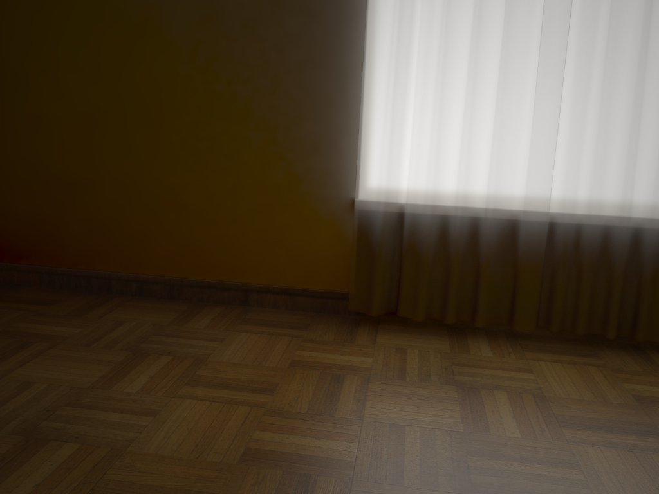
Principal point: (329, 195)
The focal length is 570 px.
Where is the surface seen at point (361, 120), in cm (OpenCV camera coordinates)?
(12, -28, 213)

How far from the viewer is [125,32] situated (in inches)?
90.9

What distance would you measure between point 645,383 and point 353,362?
92 cm

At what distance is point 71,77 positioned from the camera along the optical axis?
7.76 feet

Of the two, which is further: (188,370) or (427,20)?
(427,20)

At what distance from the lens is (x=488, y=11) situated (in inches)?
79.8

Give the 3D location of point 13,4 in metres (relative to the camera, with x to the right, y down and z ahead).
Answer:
(-1.31, -0.80, 2.36)

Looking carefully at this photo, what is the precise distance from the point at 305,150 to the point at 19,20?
132 cm

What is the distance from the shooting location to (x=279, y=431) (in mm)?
1420

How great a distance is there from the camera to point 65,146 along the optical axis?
7.90 ft

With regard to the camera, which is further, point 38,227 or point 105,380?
point 38,227

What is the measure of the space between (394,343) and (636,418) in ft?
2.54

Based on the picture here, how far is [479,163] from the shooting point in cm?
210

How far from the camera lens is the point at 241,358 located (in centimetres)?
184

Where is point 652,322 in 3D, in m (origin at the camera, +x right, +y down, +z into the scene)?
(1.16, 0.46, 2.04)

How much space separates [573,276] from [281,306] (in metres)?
1.14

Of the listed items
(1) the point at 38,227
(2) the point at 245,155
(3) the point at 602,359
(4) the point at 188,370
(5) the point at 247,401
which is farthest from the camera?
(1) the point at 38,227

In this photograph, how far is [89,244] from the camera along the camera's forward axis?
96.2 inches

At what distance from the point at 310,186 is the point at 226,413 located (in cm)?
101

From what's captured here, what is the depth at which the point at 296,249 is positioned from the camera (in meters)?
2.31

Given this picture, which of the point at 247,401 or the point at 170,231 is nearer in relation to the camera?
the point at 247,401

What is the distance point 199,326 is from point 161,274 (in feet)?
1.32

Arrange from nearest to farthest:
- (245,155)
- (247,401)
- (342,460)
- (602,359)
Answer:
(342,460)
(247,401)
(602,359)
(245,155)
